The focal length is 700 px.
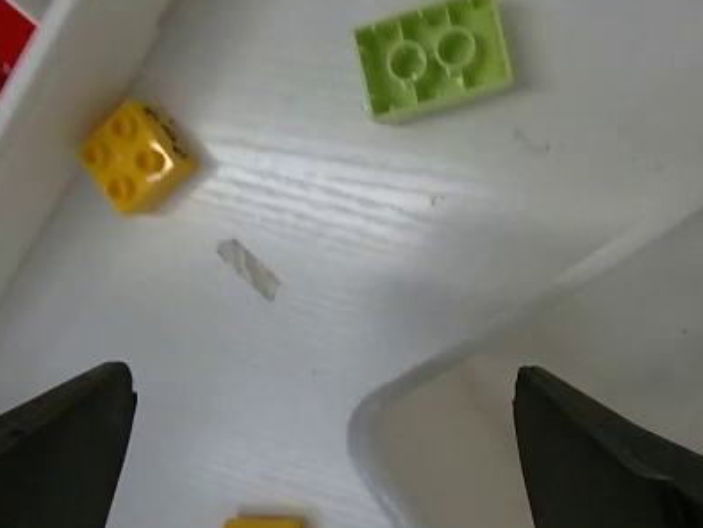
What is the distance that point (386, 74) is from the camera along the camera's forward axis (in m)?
0.234

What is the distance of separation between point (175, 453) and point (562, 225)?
18.3 centimetres

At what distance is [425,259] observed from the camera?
0.257 metres

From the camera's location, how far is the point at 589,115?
0.237 metres

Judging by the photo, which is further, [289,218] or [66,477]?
[289,218]

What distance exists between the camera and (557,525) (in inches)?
4.55

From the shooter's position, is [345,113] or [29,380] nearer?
[345,113]

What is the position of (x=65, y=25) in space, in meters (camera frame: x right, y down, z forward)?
(-0.090, -0.075, 0.221)

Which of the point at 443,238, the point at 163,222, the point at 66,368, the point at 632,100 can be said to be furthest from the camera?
the point at 66,368

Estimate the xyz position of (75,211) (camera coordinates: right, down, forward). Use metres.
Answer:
(-0.116, -0.022, 0.295)

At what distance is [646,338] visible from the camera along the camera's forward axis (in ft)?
0.785

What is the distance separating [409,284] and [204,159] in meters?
0.095

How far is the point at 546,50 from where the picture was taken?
9.41 inches

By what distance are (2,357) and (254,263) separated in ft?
0.436

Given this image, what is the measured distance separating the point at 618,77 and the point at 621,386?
10.5 centimetres

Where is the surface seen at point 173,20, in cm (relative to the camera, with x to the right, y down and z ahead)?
(-6.9, -9.4, 27.4)

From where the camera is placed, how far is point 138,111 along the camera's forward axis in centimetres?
26.3

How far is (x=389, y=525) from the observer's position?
27.1cm

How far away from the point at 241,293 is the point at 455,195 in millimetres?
92

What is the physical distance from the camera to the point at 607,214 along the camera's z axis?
23.9 cm

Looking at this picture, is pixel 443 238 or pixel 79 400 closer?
pixel 79 400

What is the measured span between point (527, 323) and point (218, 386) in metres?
0.126

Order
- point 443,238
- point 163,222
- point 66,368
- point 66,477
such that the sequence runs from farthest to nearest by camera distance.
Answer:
point 66,368, point 163,222, point 443,238, point 66,477
